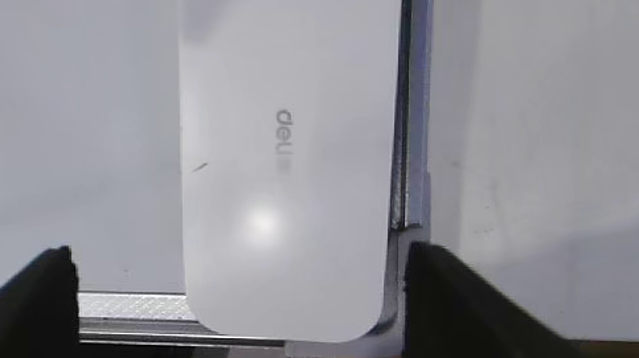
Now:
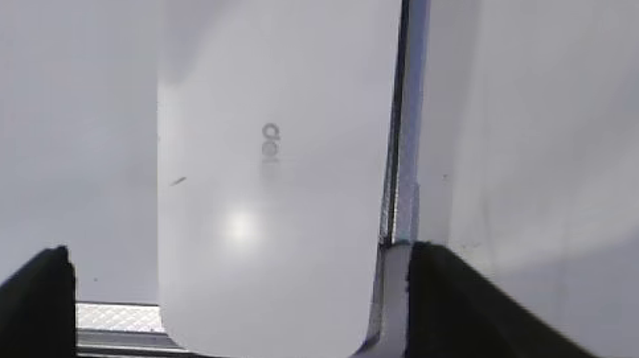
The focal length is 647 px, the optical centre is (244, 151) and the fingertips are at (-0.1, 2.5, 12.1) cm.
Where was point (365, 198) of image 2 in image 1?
[374, 179]
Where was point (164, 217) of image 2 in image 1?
[188, 205]
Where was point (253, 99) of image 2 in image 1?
[266, 88]
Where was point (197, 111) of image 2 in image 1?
[215, 102]
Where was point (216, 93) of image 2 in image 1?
[231, 84]
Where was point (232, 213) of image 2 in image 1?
[250, 201]
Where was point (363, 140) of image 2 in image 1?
[369, 123]
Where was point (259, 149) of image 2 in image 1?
[274, 135]
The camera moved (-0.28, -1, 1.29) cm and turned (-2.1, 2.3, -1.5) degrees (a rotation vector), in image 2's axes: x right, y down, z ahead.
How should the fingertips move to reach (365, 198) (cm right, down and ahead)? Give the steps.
In image 1: (374, 179)
Lens distortion: small
Without the rotation = (374, 179) rotated by (2.1, -2.3, 1.5) degrees = (347, 158)
Parallax in y = 158 - 198 = -40 px
Pixels from centre = 158 - 151 = 7 px
Depth = (focal length * move down - pixels from centre * move ahead) / parallax = (647 * (-1) - 7 * 1.29) / (-40) = (-647 - 9.03) / (-40) = -656.03 / (-40) = 16.4 cm
Right of the camera = (x - centre x) * depth / focal length = (365 - 244) * 16.4 / 647 = 3.1 cm
Down from the camera = (y - centre y) * depth / focal length = (198 - 151) * 16.4 / 647 = 1.2 cm
Offset = (right, down, depth) - fingertips = (3.1, 1.2, 16.4) - (-0.1, 2.5, 12.1) = (3.2, -1.3, 4.3) cm
Between the fingers? no
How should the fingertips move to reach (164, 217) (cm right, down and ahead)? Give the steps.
In image 1: (188, 205)
Lens distortion: small
Without the rotation = (188, 205) rotated by (2.1, -2.3, 1.5) degrees = (161, 180)
Parallax in y = 180 - 217 = -37 px
Pixels from centre = 180 - 151 = 29 px
Depth = (focal length * move down - pixels from centre * move ahead) / parallax = (647 * (-1) - 29 * 1.29) / (-37) = (-647 - 37.41) / (-37) = -684.41 / (-37) = 18.5 cm
Right of the camera = (x - centre x) * depth / focal length = (164 - 244) * 18.5 / 647 = -2.3 cm
Down from the camera = (y - centre y) * depth / focal length = (217 - 151) * 18.5 / 647 = 1.9 cm
Offset = (right, down, depth) - fingertips = (-2.3, 1.9, 18.5) - (-0.1, 2.5, 12.1) = (-2.2, -0.6, 6.4) cm
Between the fingers? no
